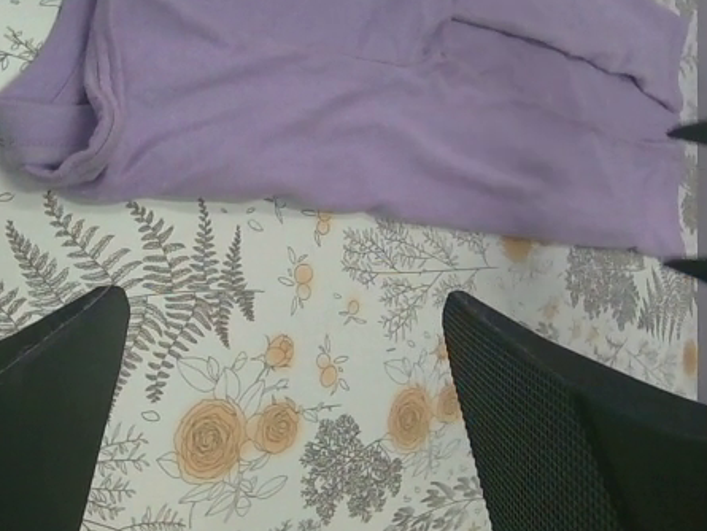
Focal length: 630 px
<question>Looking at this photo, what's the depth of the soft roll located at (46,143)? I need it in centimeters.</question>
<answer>23.0 cm</answer>
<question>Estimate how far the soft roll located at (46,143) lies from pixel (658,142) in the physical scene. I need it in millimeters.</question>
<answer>604 mm</answer>
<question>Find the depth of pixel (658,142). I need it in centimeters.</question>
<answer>65.2 cm</answer>
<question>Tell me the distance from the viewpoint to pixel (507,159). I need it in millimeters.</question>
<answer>460 mm</answer>
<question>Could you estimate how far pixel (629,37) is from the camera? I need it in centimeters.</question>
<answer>62.0 cm</answer>
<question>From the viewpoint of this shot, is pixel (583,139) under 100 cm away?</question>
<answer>yes</answer>
